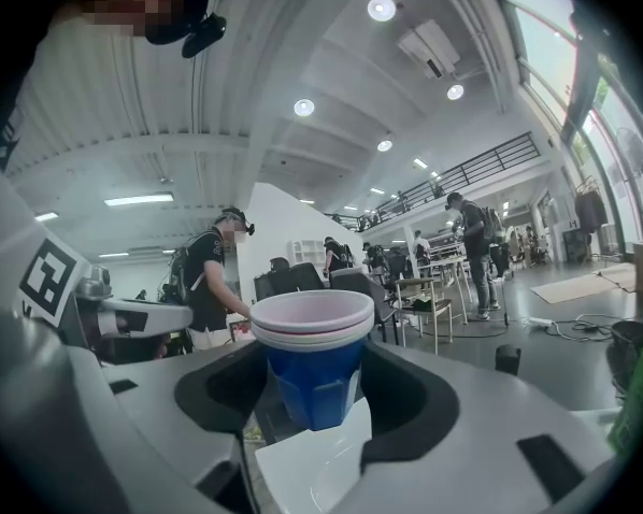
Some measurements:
Q1. Tell me the distance between the camera and the point at (428, 322). I need it in metres.
A1. Around 1.78 metres

Q2. How far off is the point at (259, 146) from whoever took this picture? I need it in metres.
A2. Around 1.57 metres

Q3. Can you tell how far the point at (257, 266) is from the camera? I need it in metres.
A3. Around 3.22 metres

Q4. What's the straight distance from the point at (409, 119) over to the point at (317, 228)? I need it in metres.
A4. Around 4.92 metres

